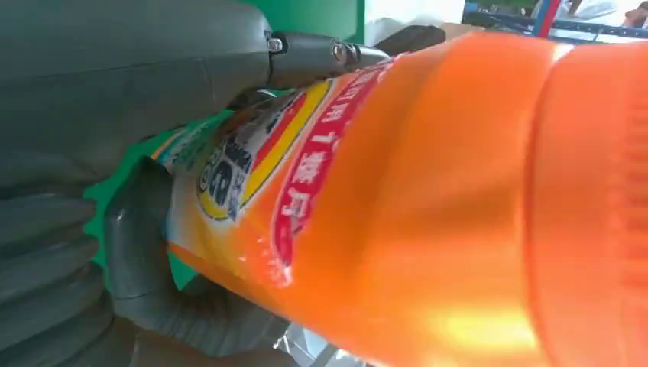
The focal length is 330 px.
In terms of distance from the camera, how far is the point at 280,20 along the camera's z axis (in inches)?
20.14

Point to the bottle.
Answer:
(428, 215)
